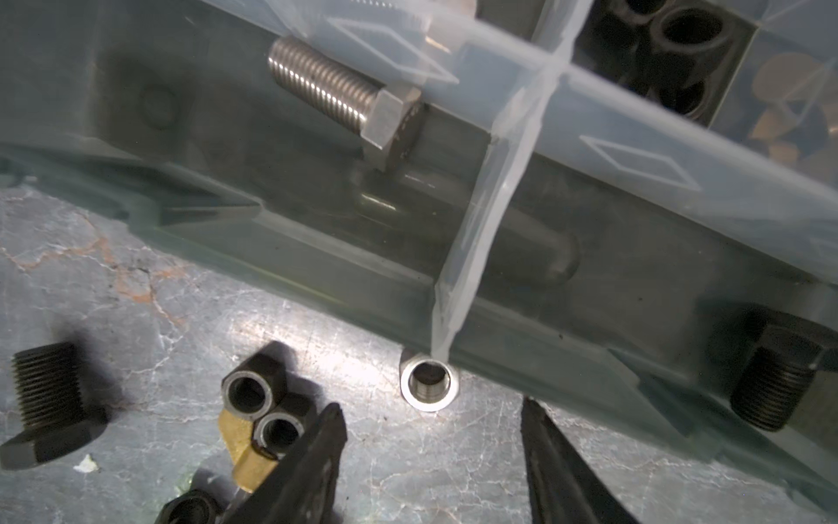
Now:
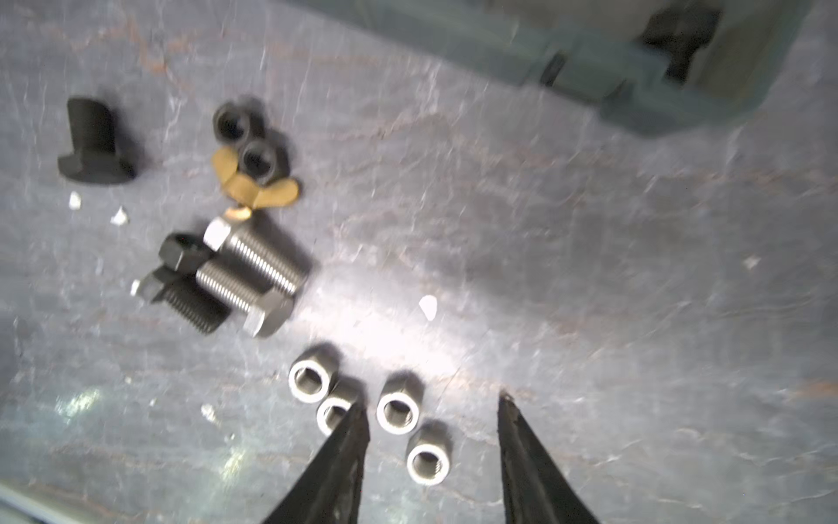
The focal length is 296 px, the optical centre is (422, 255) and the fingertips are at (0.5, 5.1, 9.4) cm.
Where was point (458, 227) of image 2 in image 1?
[520, 487]
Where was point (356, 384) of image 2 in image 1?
out of view
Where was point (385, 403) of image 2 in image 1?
out of view
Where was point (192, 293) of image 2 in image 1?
out of view
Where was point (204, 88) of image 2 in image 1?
[206, 325]
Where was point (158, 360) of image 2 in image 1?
out of view
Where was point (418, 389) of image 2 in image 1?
out of view
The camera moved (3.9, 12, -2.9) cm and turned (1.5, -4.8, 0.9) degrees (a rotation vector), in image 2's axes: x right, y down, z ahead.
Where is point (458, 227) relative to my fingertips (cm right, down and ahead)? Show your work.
In image 1: (520, 487)
Lens distortion: small
Corrected for the turn = (520, 487) rotated by (-1.5, 4.8, -0.9) degrees = (555, 506)
Disparity in y = 506 - 227 = 279 px
Pixels from centre = 506 - 255 = 251 px
Depth = (focal length · move down - pixels from centre · move ahead) / disparity = (296 · 12 - 251 · (-2.9)) / 279 = (3552 - (-727.9)) / 279 = 4279.9 / 279 = 15.3 cm
Right of the camera = (x - centre x) · depth / focal length = (458 - 422) · 15.3 / 296 = 1.9 cm
Down from the camera = (y - centre y) · depth / focal length = (227 - 255) · 15.3 / 296 = -1.4 cm
From the fingertips = (right, down, depth) - fingertips = (1.9, -1.4, 15.3) - (0.5, 5.1, 9.4) = (1.4, -6.5, 5.9) cm
If I closed now, would that point be between the fingertips? no
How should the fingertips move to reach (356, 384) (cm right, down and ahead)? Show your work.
In image 1: out of view, so can't triangulate
Estimated depth ≈ 18.0 cm
Right of the camera ≈ -4.0 cm
Down from the camera ≈ 7.3 cm
From the fingertips = (right, down, depth) - fingertips = (-4.0, 7.3, 18.0) - (0.5, 5.1, 9.4) = (-4.5, 2.2, 8.6) cm
If I closed now, would that point be between the fingertips? no
